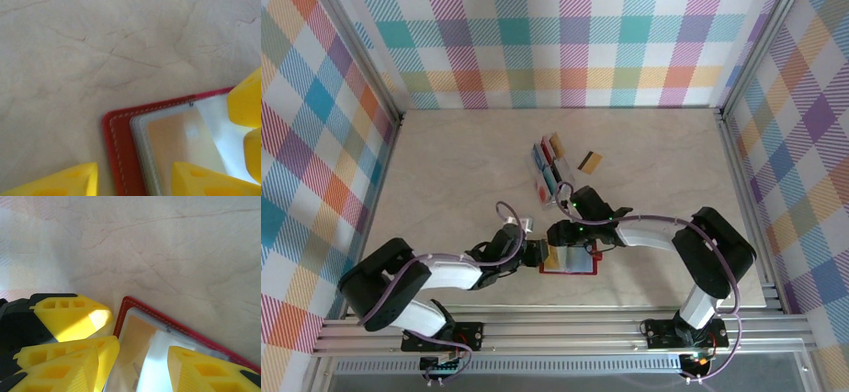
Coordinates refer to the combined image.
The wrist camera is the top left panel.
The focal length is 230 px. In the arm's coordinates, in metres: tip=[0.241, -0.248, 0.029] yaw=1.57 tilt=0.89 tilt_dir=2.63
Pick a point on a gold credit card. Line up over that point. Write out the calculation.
Gold credit card: pixel (174, 137)
Spot straight below the gripper: (123, 173)
Error right in the image ~ 0.027 m
Error up in the image ~ 0.016 m
Image right, in the arm's axes = (cos(yaw), sin(yaw)) = (cos(1.57), sin(1.57)) = (0.001, 1.000)
Image up, in the arm's axes = (-sin(yaw), cos(yaw)) = (-1.000, 0.001)
Move = error right * image right + error up * image up = 0.027 * (0.001, 1.000) + 0.016 * (-1.000, 0.001) = (-0.016, 0.027) m
New position = tip + move = (0.241, -0.248) + (-0.016, 0.027) = (0.225, -0.221) m
Length of the move = sqrt((-0.016)**2 + 0.027**2) = 0.031 m
Lined up already (within 0.02 m)? 0.031 >= 0.02, so no
